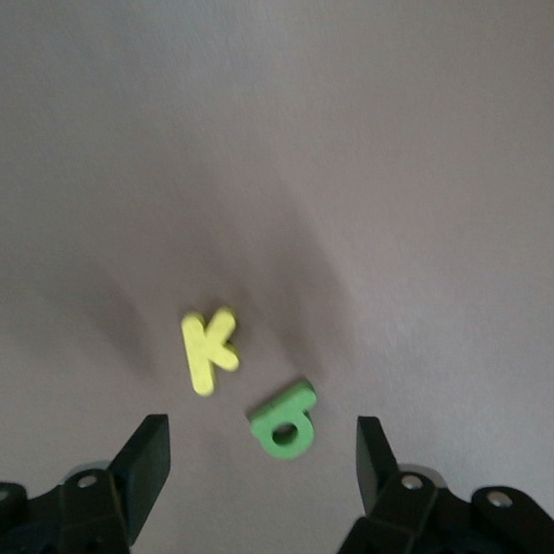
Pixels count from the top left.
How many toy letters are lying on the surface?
Two

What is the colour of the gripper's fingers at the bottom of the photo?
Black

Determine how far the end effector tips are from the green letter at (284, 418). Use cm.
2.9

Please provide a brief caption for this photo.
Toy letters before a robotic gripper

